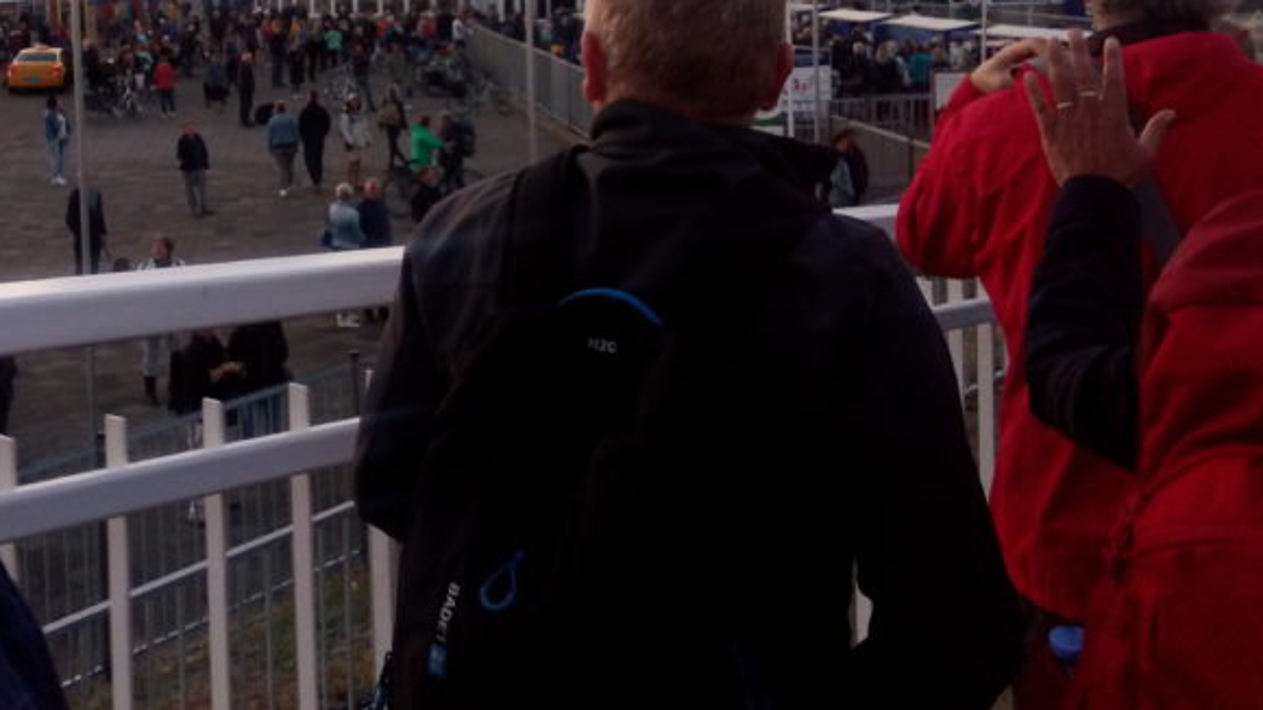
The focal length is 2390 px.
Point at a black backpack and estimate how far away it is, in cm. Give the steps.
Position in the image: (584, 480)
Edges: (517, 704), (717, 186)
Size in pixels = sqrt((717 - 517)**2 + (704 - 186)**2) = 555 px
Actual size ~ 51.5 cm
Distance from the camera = focal length * actual size / size in pixels = 2390 * 51.5 / 555 = 221.8 cm
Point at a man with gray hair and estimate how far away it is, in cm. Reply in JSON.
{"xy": [1011, 201], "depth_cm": 242.4}
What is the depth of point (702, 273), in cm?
223.2
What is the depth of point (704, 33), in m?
2.30
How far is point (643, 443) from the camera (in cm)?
220.3
